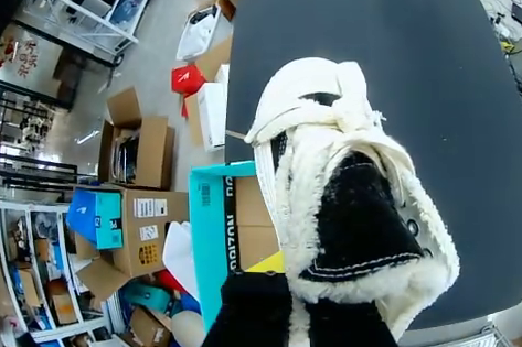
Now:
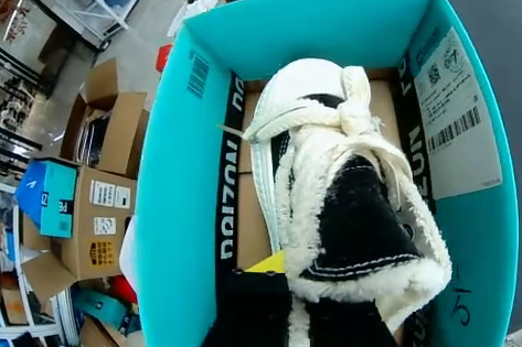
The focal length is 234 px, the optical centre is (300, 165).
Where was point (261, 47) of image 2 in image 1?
[233, 171]
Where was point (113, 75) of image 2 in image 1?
[134, 101]
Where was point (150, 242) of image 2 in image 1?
[200, 271]
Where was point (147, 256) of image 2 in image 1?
[200, 276]
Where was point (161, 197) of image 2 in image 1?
[202, 254]
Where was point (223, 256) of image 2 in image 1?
[231, 268]
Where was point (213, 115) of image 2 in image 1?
[217, 208]
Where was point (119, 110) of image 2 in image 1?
[146, 134]
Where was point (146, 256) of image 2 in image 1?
[199, 276]
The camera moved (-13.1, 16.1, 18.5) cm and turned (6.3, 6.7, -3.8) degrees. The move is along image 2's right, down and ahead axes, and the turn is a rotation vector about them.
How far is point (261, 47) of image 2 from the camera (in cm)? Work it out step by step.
Same point in image 1: (233, 171)
Lens distortion: too large to triangulate
Depth by eye ~ 20.4 cm
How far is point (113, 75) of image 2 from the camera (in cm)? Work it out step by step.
Same point in image 1: (134, 101)
Lens distortion: too large to triangulate
Depth by eye ~ 95.7 cm
